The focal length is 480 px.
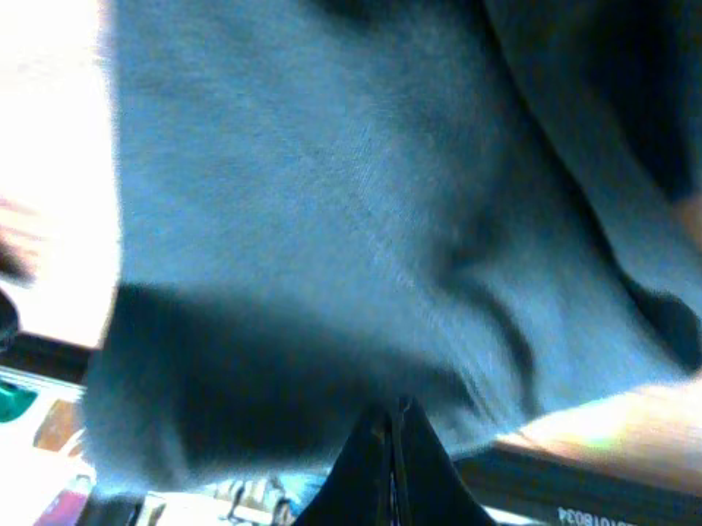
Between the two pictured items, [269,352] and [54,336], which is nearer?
[269,352]

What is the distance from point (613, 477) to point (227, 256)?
22.7 centimetres

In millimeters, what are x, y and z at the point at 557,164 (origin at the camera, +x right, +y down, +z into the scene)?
(30, -14, 66)

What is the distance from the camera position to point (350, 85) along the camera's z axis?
63mm

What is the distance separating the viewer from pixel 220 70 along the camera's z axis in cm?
6.9

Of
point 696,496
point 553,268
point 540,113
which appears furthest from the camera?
point 696,496

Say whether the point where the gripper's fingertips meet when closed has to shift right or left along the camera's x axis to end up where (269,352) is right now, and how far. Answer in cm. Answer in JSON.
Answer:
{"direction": "left", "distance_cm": 2.7}

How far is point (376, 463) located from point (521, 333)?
0.049 m

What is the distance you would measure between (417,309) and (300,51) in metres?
0.060

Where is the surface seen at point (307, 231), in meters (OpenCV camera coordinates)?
(-0.008, -0.006, 0.095)

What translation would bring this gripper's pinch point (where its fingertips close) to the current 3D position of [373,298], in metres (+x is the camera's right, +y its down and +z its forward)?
(-0.002, -0.026, 0.011)

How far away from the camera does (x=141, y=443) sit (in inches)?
4.67

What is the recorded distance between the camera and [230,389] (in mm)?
121

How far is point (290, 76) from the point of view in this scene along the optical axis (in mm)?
66

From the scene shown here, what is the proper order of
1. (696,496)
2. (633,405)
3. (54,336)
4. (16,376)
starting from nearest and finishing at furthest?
(633,405) → (696,496) → (54,336) → (16,376)

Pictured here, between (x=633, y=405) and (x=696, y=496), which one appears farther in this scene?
(x=696, y=496)

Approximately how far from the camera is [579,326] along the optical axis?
0.300ft

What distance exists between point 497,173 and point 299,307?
0.059 meters

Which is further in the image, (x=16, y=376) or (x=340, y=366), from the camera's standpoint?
(x=16, y=376)

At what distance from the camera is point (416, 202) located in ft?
0.260

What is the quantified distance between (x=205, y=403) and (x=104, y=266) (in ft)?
0.253

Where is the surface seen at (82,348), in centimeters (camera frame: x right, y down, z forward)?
(-14.9, 4.8, 27.6)

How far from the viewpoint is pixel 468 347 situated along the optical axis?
10.6 cm

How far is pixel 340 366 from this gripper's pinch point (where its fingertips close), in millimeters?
27

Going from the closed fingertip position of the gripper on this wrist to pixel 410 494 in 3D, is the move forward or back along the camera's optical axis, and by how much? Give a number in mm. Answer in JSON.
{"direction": "back", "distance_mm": 36}

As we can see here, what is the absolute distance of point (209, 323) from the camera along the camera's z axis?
4.66 inches

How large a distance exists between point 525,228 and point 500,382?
0.049 meters
